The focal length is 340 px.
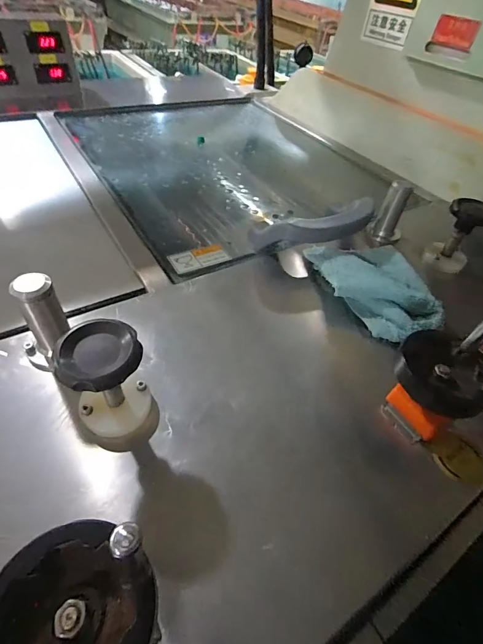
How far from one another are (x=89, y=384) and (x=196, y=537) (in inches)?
6.50

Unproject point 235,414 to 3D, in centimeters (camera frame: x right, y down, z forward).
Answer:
(-0.7, 10.5, 38.7)

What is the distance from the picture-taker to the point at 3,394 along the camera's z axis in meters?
0.392

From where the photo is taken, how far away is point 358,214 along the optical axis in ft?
1.963

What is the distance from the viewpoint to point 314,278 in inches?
23.07

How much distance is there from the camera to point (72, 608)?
0.660 feet

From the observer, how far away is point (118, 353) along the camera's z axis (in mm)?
304

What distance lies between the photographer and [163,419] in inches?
14.91

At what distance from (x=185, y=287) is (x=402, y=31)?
33.22 inches

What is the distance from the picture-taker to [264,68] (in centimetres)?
133.7

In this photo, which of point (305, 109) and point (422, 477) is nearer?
point (422, 477)

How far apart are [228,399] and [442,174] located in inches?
30.32

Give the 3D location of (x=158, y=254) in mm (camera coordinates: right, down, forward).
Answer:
(-141, -115, 580)

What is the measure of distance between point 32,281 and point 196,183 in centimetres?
51.0

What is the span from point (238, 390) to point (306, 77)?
43.78 inches

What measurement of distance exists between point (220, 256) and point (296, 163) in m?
0.528

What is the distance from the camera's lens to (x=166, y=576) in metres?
0.284

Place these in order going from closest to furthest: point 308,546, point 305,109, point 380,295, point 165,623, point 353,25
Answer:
point 165,623, point 308,546, point 380,295, point 353,25, point 305,109

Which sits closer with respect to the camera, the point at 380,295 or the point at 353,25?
the point at 380,295

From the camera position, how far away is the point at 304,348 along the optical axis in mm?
466

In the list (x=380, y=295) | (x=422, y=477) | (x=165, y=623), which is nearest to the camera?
(x=165, y=623)

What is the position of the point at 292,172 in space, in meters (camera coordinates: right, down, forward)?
(0.142, -0.418, 0.959)

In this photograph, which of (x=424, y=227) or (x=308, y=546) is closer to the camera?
(x=308, y=546)
